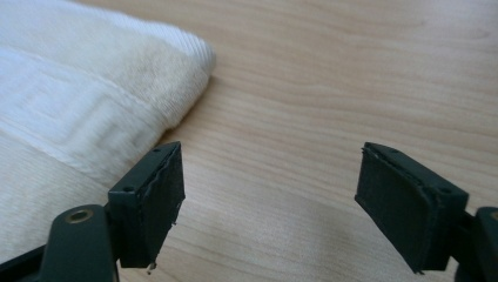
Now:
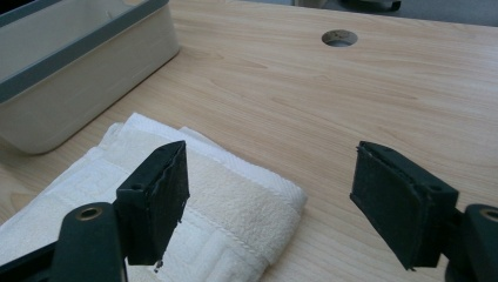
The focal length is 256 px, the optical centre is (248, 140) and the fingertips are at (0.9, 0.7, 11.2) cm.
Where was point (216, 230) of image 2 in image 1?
[91, 79]
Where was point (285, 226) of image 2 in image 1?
[185, 78]
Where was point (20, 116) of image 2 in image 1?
out of view
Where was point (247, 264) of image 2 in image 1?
[135, 117]
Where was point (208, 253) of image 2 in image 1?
[79, 102]
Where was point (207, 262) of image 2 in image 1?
[78, 111]
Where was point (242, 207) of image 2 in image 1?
[127, 54]
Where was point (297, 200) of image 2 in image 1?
[201, 54]
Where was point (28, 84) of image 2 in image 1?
out of view
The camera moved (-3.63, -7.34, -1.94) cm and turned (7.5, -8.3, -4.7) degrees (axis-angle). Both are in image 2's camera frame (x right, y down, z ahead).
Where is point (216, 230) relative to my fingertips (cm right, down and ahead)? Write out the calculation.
Same point in image 1: (91, 79)
Lens distortion: small
With the camera's turn undone = (91, 79) rotated by (-7.5, 8.3, 4.7) degrees = (145, 107)
Disparity in y = 107 − 230 = -123 px
Pixels from centre = 107 − 140 = -33 px
Depth = (focal length × move down − pixels from centre × move ahead) / disparity = (256 × (-7.34) − (-33) × (-1.94)) / (-123) = (-1879.04 − 64.02) / (-123) = -1943.06 / (-123) = 15.8 cm
Right of the camera = (x − centre x) × depth / focal length = (216 − 248) × 15.8 / 256 = -2.0 cm
Down from the camera = (y − centre y) × depth / focal length = (230 − 140) × 15.8 / 256 = 5.6 cm
Offset = (right, down, depth) − fingertips = (-2.0, 5.6, 15.8) − (0.9, 0.7, 11.2) = (-2.9, 4.9, 4.6) cm
Would closing now pinch that exact spot? no
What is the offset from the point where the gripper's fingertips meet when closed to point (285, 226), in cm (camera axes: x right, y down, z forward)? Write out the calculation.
Same point in image 1: (185, 78)
Lens distortion: small
With the camera's turn undone = (185, 78) rotated by (-7.5, 8.3, 4.7) degrees = (228, 110)
Disparity in y = 110 − 226 = -116 px
Pixels from centre = 110 − 140 = -30 px
Depth = (focal length × move down − pixels from centre × move ahead) / disparity = (256 × (-7.34) − (-30) × (-1.94)) / (-116) = (-1879.04 − 58.2) / (-116) = -1937.24 / (-116) = 16.7 cm
Right of the camera = (x − centre x) × depth / focal length = (285 − 248) × 16.7 / 256 = 2.4 cm
Down from the camera = (y − centre y) × depth / focal length = (226 − 140) × 16.7 / 256 = 5.6 cm
Offset = (right, down, depth) − fingertips = (2.4, 5.6, 16.7) − (0.9, 0.7, 11.2) = (1.5, 4.9, 5.5) cm
Would closing now pinch that exact spot? no
